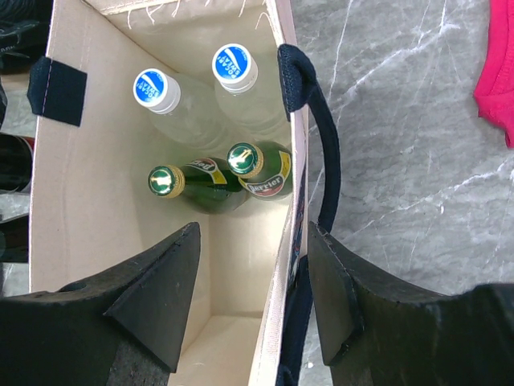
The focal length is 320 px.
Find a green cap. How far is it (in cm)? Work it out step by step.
Pixel: (161, 177)
Edge pixels: (161, 166), (161, 195)
Span in pixels = 195 − 166 = 29 px
Physical span ≈ 2.5 cm
Distance = focal length × physical span / span in pixels = 320 × 2.5 / 29 = 27.6 cm
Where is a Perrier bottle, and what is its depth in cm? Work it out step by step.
Pixel: (206, 182)
Edge pixels: (197, 159), (197, 211)
Span in pixels = 211 − 159 = 52 px
Physical span ≈ 5.5 cm
Distance = focal length × physical span / span in pixels = 320 × 5.5 / 52 = 33.8 cm
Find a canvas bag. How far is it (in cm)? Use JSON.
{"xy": [97, 149], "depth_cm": 24.5}
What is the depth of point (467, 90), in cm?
38.6
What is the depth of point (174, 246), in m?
0.109
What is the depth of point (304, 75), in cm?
17.2
